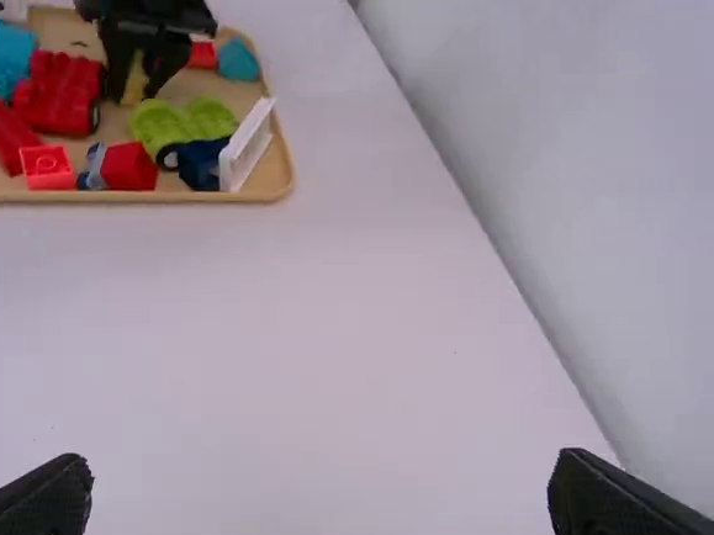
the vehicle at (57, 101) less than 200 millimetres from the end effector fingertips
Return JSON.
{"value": false}
